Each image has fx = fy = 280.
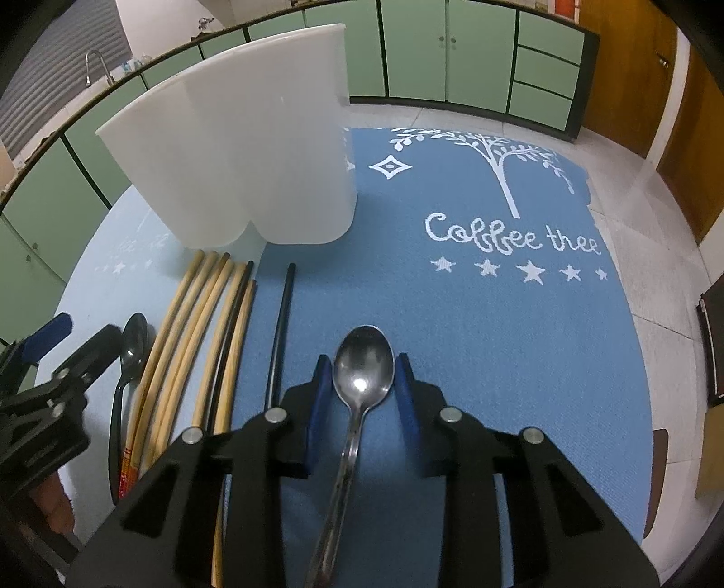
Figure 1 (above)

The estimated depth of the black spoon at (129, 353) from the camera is 13.0 centimetres.
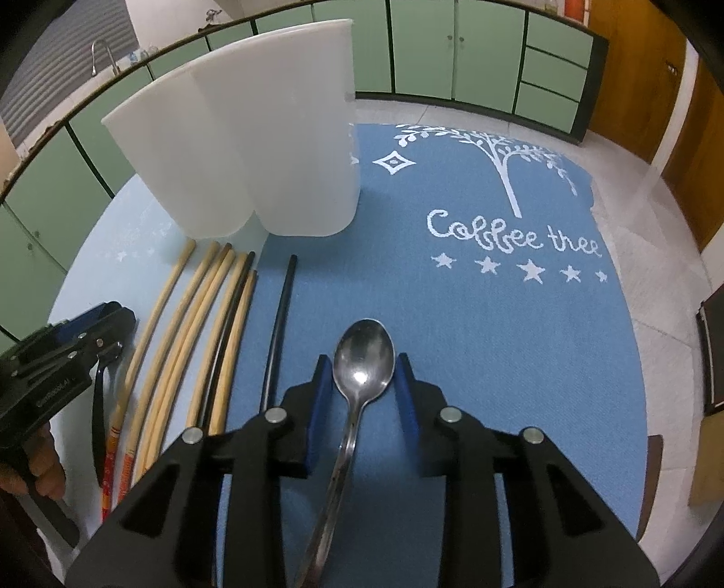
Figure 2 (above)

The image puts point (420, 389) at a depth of 9.4 centimetres.
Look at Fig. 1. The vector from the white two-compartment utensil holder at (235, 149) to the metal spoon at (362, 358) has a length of 11.5 centimetres.
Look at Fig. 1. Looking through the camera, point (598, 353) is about 11.2 centimetres away.
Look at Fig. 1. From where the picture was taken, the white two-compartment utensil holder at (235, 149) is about 10.9 centimetres away.
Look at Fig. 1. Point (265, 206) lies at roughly 14.3 centimetres from the camera.
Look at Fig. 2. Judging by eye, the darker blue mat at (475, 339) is 12.8 centimetres from the camera.
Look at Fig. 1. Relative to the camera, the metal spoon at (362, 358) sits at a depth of 12.2 centimetres.
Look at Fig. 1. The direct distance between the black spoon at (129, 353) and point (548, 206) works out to 31.4 centimetres.
